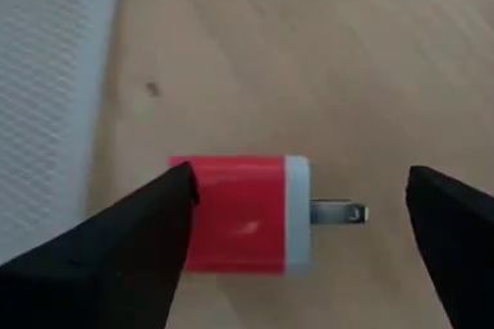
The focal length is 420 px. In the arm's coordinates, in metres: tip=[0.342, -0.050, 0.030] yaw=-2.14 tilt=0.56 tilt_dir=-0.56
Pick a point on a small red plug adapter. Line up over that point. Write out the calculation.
Small red plug adapter: pixel (237, 214)
Spot straight below the gripper: (298, 183)
Gap right in the picture ≈ -0.017 m
Gap up in the picture ≈ -0.009 m
Picture right, in the arm's axes = (cos(yaw), sin(yaw)) = (cos(-2.14), sin(-2.14)) = (-0.539, -0.842)
Picture up, in the arm's axes = (-sin(yaw), cos(yaw)) = (0.842, -0.539)
Move = gap right · picture right + gap up · picture up = -0.017 · (-0.539, -0.842) + (-0.009) · (0.842, -0.539) = (0.002, 0.019) m
Target = tip + move = (0.342, -0.050) + (0.002, 0.019) = (0.344, -0.031) m
Distance to move = √(0.002² + 0.019²) = 0.019 m
Lined up before moving (within 0.02 m)? 0.019 < 0.02, so yes
